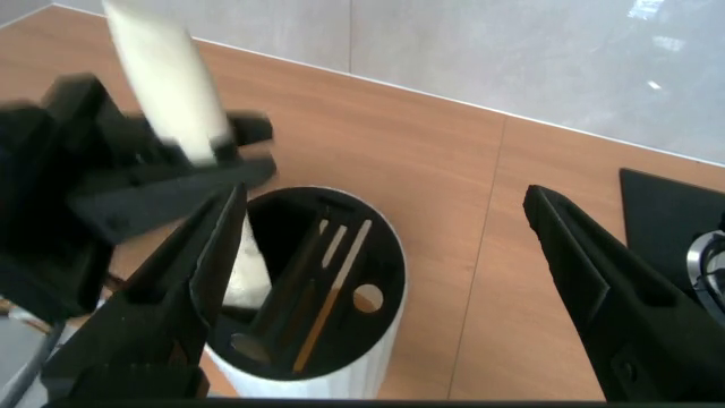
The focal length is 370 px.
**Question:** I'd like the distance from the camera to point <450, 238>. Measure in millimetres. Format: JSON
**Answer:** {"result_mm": 498}

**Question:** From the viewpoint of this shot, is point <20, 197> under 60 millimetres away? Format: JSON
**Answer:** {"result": false}

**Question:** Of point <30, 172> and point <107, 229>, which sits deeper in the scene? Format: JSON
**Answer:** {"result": "point <107, 229>"}

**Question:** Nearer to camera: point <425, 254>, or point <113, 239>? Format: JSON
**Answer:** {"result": "point <113, 239>"}

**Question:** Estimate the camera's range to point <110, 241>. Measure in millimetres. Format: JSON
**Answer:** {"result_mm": 163}

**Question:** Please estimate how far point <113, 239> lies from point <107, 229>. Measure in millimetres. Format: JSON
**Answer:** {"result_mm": 6}

